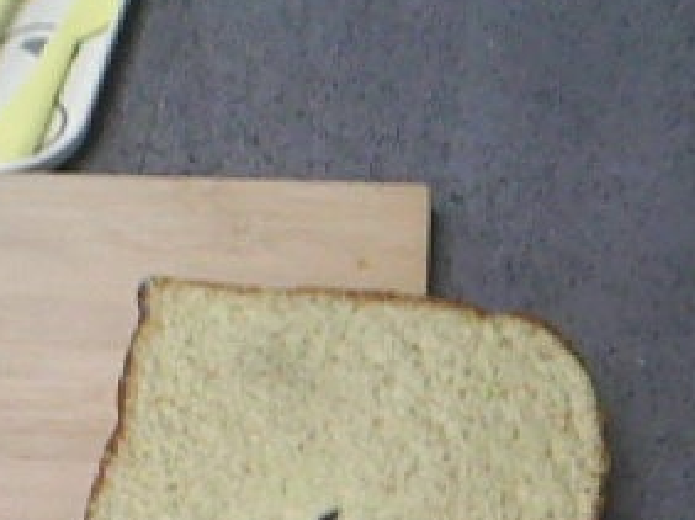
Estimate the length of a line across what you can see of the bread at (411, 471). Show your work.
Real size ≈ 13.8 cm
Edges: (106, 450), (603, 485)
Size in the image = sqrt((603 - 106)^2 + (485 - 450)^2) = 498 px
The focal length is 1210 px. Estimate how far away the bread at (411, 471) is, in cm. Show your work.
Depth = focal length * real size / size in the image = 1210 * 13.8 / 498 = 33.5 cm
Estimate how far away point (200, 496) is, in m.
0.333
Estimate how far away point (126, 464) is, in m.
0.342
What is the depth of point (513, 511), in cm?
32.5
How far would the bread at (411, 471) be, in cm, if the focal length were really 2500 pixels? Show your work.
Depth = focal length * real size / size in the image = 2500 * 13.8 / 498 = 69.3 cm
